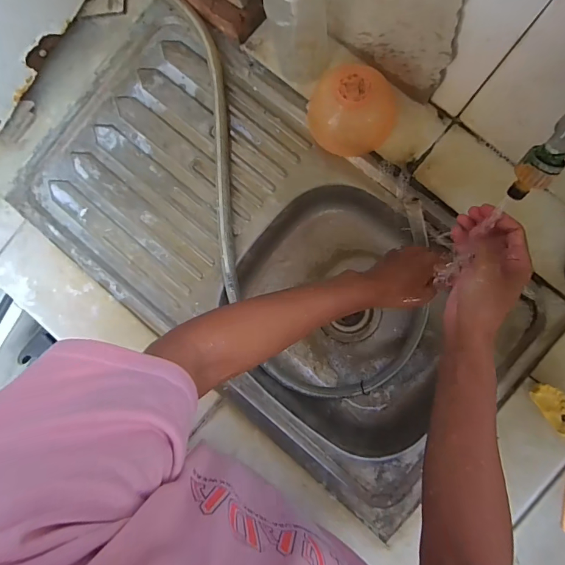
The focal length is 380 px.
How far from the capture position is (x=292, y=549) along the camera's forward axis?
0.276 meters

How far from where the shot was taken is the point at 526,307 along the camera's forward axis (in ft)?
1.686

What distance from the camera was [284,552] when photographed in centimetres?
27.1

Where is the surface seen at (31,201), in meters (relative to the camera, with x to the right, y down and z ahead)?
(-0.382, -0.125, 0.587)

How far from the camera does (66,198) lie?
0.586 metres

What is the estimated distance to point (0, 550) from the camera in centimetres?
14.2

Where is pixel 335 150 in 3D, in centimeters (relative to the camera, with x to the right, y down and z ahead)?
(7.5, -18.7, 52.6)

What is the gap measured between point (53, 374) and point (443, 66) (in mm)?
486

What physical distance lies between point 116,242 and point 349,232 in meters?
0.380

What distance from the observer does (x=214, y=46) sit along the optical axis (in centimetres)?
53.8

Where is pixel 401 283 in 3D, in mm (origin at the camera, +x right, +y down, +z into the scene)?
(149, 0, 471)

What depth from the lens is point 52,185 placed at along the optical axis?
23.21 inches

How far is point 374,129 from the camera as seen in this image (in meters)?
0.505

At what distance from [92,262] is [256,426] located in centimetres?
33.9

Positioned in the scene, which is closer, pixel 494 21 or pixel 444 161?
pixel 494 21

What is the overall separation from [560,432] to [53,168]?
798mm

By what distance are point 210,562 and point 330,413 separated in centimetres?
41.1

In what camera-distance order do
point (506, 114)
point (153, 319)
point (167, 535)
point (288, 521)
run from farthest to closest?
point (153, 319) → point (506, 114) → point (288, 521) → point (167, 535)

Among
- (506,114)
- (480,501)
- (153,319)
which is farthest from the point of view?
(153,319)

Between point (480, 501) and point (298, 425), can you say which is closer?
point (480, 501)

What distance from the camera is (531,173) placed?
0.317 metres

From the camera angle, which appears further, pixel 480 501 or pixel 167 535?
pixel 480 501

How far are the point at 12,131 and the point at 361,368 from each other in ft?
2.156
